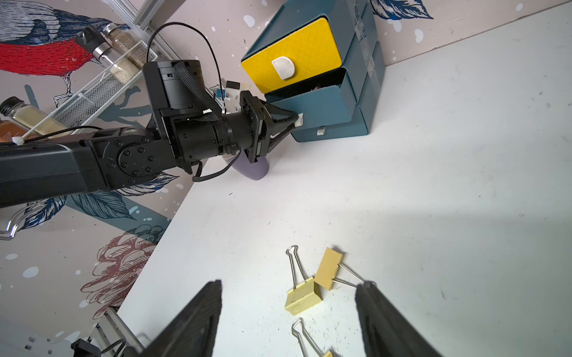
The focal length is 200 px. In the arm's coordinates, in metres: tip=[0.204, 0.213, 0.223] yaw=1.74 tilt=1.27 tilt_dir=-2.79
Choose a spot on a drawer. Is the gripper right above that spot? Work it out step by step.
Drawer: at (322, 104)
Going straight down, the gripper lands at: (383, 344)
Offset right in the image ≈ 0.015 m, ignoring height (the point only appears left of the landing spot because of the viewpoint)
Offset up in the image ≈ 0.297 m
Image right, in the arm's axes = (cos(yaw), sin(yaw)) = (cos(1.74), sin(1.74)) = (-0.168, 0.986)
Image up, in the arm's axes = (-sin(yaw), cos(yaw)) = (-0.986, -0.168)
Move = offset right * image right + offset up * image up = 0.015 * (-0.168, 0.986) + 0.297 * (-0.986, -0.168) = (-0.295, -0.035) m
Goal = tip + move = (0.204, 0.213) + (-0.295, -0.035) = (-0.091, 0.178) m
Length of the move = sqrt((-0.295)^2 + (-0.035)^2) = 0.297 m
Lined up (within 0.02 m)? 0.297 >= 0.02, so no
